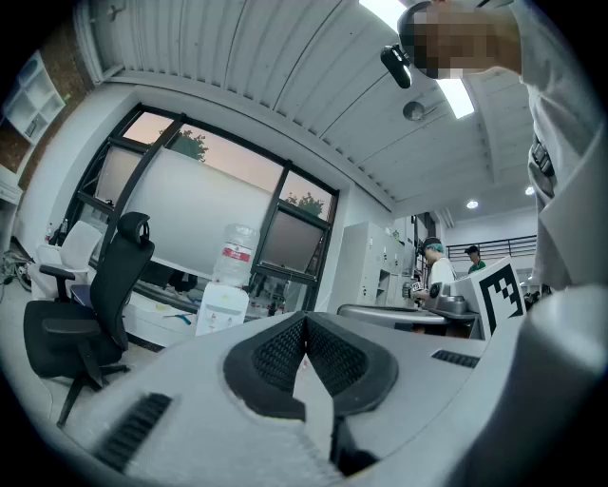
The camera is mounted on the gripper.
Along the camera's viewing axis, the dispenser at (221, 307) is seventy-nine centimetres out.
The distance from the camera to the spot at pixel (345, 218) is one hundred eighty-nine centimetres.
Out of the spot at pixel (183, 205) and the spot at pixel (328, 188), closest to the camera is the spot at pixel (183, 205).
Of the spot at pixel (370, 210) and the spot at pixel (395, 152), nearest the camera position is the spot at pixel (395, 152).
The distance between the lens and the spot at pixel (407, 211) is two hundred thirty centimetres.
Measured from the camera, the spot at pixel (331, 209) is two hundred twenty centimetres away.
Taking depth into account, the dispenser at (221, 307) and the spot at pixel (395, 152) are two hundred fifty-one centimetres apart.
